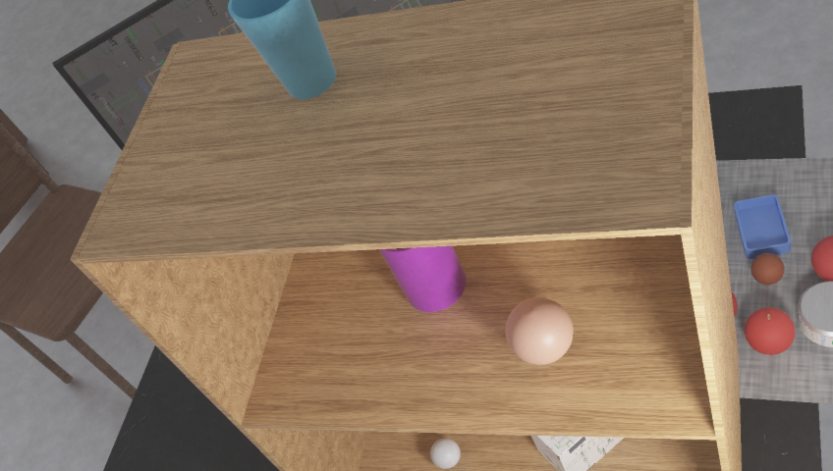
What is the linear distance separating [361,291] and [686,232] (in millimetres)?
525

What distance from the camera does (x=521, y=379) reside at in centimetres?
94.6

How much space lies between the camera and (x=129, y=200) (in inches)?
32.31

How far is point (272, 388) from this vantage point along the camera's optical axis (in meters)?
1.038

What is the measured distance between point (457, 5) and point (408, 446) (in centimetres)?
67.4

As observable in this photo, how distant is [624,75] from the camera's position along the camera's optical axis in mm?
724

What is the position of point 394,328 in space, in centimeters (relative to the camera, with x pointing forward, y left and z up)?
(103.6, 2.4, -10.2)

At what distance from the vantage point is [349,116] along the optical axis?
797 mm

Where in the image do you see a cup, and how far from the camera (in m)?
[288,42], 0.774 m

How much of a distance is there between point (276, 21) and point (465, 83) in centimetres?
16.1

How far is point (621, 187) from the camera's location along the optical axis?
657mm

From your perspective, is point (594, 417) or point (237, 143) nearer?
point (237, 143)

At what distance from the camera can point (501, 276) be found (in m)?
1.034

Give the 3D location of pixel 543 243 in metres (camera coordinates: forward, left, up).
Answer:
(1.043, -0.141, -0.009)

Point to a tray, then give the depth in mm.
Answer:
[762, 227], 1338 mm

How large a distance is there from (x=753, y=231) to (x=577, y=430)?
585 millimetres

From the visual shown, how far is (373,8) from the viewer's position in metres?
1.438

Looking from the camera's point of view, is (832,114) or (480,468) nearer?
(480,468)

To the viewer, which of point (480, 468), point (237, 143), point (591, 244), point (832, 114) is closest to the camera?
point (237, 143)
